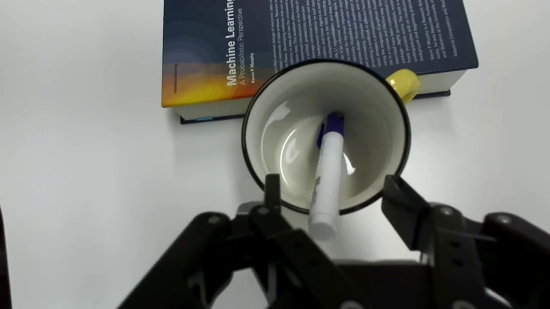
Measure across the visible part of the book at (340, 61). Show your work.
Physical span: about 23.9 cm
Opposite edges: (162, 61), (478, 61)
Apparent span = 478 - 162 = 316 px
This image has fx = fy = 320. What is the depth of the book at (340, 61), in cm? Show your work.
Distance = focal length * physical span / apparent span = 320 * 23.9 / 316 = 24.2 cm
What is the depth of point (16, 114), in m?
0.322
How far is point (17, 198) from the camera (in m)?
0.299
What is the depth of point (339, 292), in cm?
7.4
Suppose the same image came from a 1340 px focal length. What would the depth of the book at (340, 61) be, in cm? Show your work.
Distance = focal length * physical span / apparent span = 1340 * 23.9 / 316 = 101.3 cm
